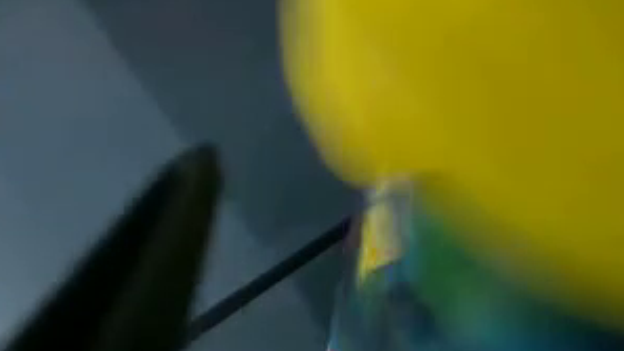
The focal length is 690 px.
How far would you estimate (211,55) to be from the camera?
301 millimetres

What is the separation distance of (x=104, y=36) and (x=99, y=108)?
36 mm

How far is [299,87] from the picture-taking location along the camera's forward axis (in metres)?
0.291

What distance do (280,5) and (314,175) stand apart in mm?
86

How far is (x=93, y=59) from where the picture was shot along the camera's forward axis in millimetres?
299

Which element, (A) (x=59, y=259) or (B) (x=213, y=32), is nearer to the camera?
(A) (x=59, y=259)

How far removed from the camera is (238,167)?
0.276 m

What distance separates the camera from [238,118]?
286 millimetres

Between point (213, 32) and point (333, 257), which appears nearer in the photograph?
point (333, 257)

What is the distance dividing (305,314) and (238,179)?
6.0 cm

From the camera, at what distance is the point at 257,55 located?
301mm

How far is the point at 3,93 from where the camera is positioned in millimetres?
291

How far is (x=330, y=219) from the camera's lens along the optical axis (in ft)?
0.870

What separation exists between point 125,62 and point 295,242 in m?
0.107

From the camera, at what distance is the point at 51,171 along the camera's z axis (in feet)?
0.903

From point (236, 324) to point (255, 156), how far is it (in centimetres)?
6.7

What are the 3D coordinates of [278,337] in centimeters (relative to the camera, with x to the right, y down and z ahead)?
(-1.1, 5.7, 24.4)

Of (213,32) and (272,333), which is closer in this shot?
(272,333)

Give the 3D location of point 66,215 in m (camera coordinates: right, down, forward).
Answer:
(-0.088, 0.015, 0.267)

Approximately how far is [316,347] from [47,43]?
0.169 metres

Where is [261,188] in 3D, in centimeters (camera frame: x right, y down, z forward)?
(-1.9, 0.5, 27.2)
